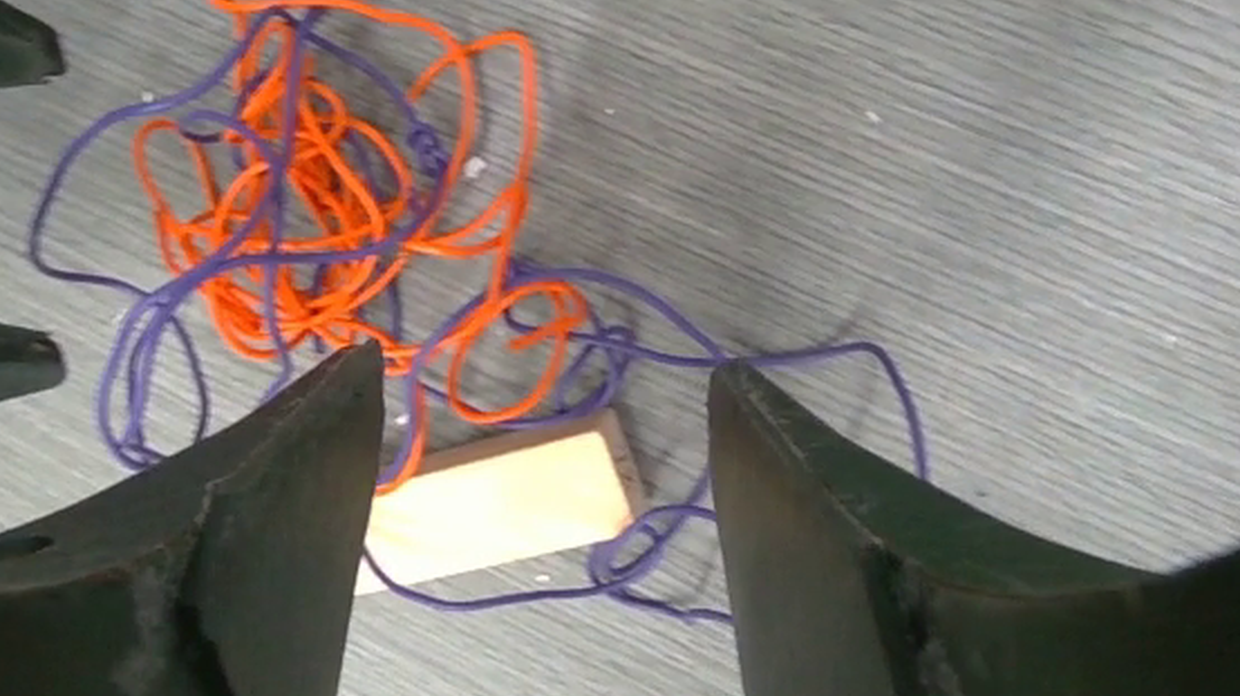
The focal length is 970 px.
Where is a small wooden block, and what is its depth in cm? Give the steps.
Location: (531, 493)
Edges: (487, 440), (514, 560)
Span in pixels = sqrt((514 - 487)^2 + (560 - 440)^2) = 123 px
Physical span ≈ 2.7 cm
Depth = focal length * physical span / span in pixels = 970 * 2.7 / 123 = 21.3 cm
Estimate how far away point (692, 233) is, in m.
0.200
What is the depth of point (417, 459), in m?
0.218
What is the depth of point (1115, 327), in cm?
18.4
